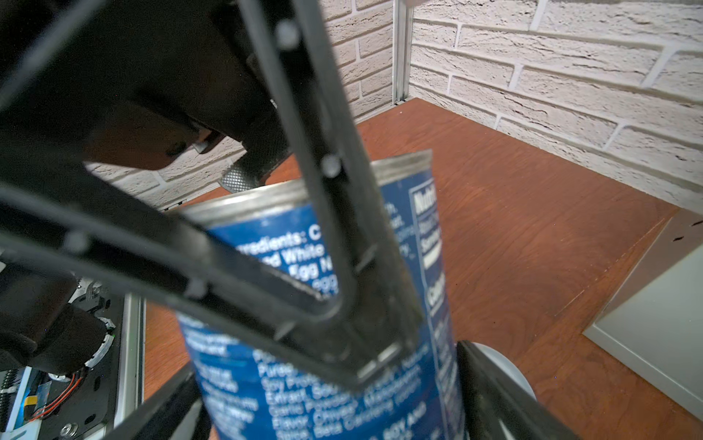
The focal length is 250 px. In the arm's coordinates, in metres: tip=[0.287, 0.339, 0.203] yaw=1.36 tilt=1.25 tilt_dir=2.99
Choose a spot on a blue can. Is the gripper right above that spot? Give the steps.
Blue can: at (264, 399)
Spot straight below the gripper: (334, 355)
Error right in the image ~ -0.006 m
Error up in the image ~ -0.021 m
Image right, in the arm's axes = (cos(yaw), sin(yaw)) = (cos(1.36), sin(1.36)) = (0.209, 0.978)
Image up, in the arm's axes = (-sin(yaw), cos(yaw)) = (-0.978, 0.209)
Move = error right * image right + error up * image up = -0.006 * (0.209, 0.978) + (-0.021) * (-0.978, 0.209) = (0.019, -0.010) m
Goal = tip + move = (0.287, 0.339) + (0.019, -0.010) = (0.306, 0.329) m
Distance to move = sqrt(0.019**2 + (-0.010)**2) = 0.021 m
Lined up (within 0.02 m)? 0.021 >= 0.02, so no
